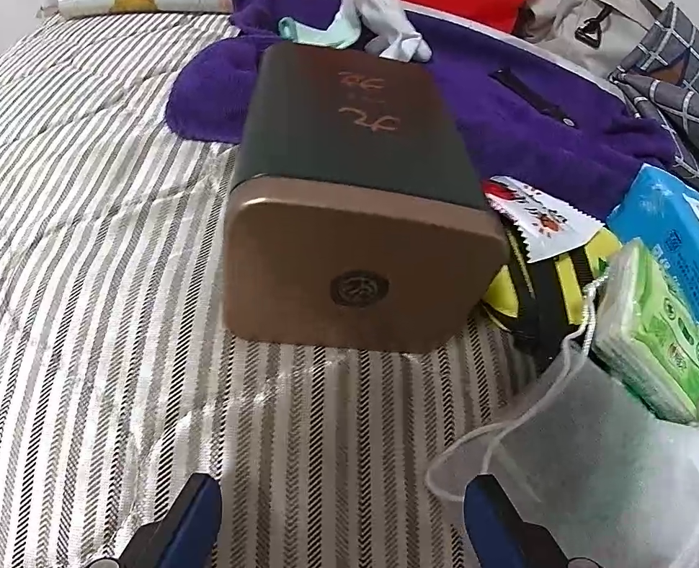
Prompt: Tell me which of point [513, 308] and point [236, 433] is more distant from the lens.
Response: Point [513, 308].

Prompt: Which of the two, point [299, 421] or point [542, 347], is further from the camera?
Response: Point [542, 347].

Prompt: Which is farther away in this picture, point [605, 216] or point [612, 45]?
Response: Point [612, 45].

Prompt: If I'm looking through this camera, how far away is point [65, 256]?
Response: 6.2 in.

Prompt: Tell me how far it is between point [513, 308] and point [605, 216].
Response: 6.1 in.

Prompt: What is the direct line distance between point [236, 433] and point [542, 347]?
Response: 4.7 in.

Prompt: What is the true 3D distance from point [612, 45] to point [299, 421]?
Response: 21.3 in.

